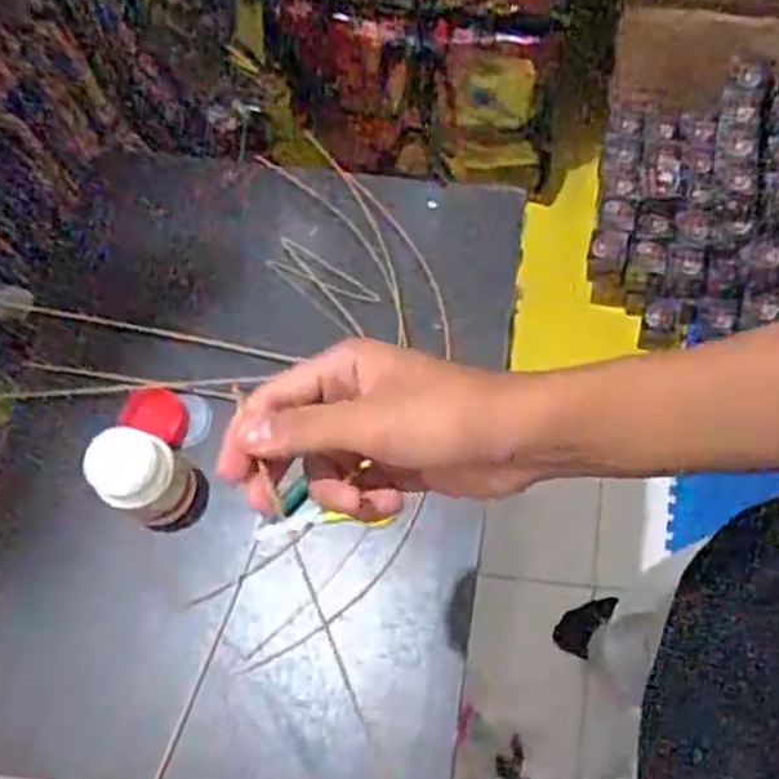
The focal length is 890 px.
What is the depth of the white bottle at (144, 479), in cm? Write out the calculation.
Edges: (85, 449), (205, 509)
Real size ≈ 10.1 cm
Apparent size = √((205 − 85)² + (509 − 449)²) = 134 px
Depth = focal length × real size ÷ apparent size = 890 × 10.1 ÷ 134 = 67.1 cm
